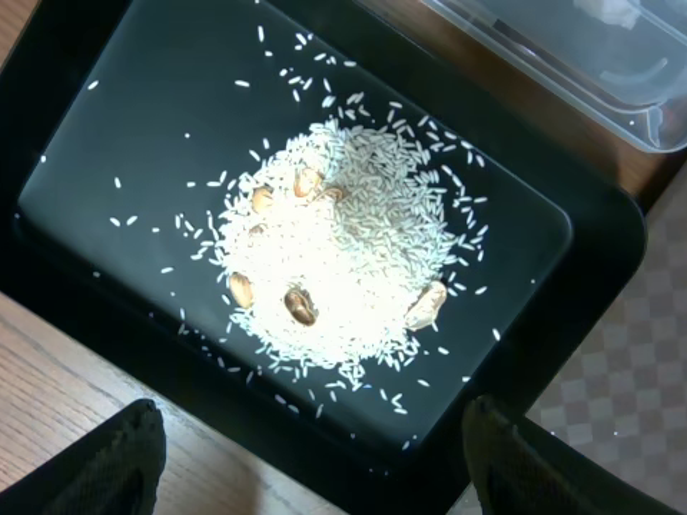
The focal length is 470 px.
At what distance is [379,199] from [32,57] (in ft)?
0.550

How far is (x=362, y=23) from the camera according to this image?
0.200 metres

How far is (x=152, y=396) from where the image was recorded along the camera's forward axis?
24.2cm

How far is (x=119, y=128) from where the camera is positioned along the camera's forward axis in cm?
22.4

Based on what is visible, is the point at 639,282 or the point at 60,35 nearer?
the point at 60,35

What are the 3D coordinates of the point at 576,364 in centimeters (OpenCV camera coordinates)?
(12.1, 5.6, 25.1)

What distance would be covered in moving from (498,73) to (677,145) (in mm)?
93

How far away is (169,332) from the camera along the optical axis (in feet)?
0.777

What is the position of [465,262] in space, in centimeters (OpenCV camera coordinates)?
(6.1, 0.3, 24.0)

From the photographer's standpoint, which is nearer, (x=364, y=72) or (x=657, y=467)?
(x=364, y=72)

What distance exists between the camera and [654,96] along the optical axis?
23.1cm

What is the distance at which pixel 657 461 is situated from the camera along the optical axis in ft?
0.852

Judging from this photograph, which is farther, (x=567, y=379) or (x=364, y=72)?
(x=567, y=379)

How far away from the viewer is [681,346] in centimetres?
25.3

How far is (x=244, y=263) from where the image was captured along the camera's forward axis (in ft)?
0.763

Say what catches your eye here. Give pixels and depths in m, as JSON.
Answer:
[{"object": "black tray", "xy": [63, 158], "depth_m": 0.224}, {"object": "rice", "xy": [335, 245], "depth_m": 0.232}]

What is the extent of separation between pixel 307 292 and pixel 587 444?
0.172 m

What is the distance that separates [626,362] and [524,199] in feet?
0.337
